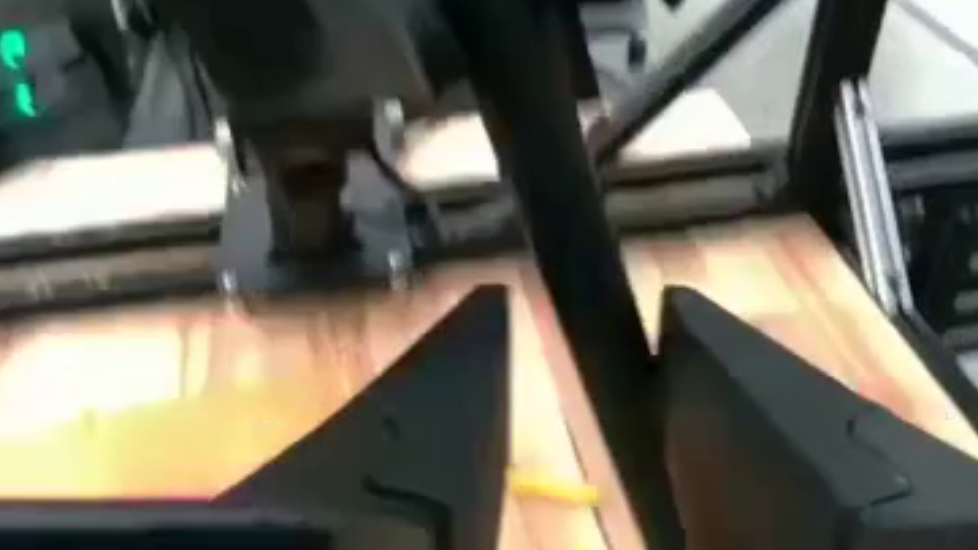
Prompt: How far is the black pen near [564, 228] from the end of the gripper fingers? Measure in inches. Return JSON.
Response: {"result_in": 0.7}

